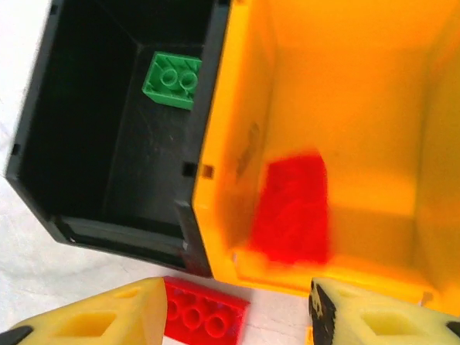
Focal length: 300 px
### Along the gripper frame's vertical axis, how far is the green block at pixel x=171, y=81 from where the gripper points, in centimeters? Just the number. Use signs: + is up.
3.8

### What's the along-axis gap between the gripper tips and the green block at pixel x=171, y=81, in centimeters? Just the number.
16.5

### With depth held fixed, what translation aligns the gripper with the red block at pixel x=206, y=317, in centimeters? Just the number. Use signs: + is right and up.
-1.8, -8.8

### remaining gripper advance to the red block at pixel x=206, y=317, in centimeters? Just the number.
6.3

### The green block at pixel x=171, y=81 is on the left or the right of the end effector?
left

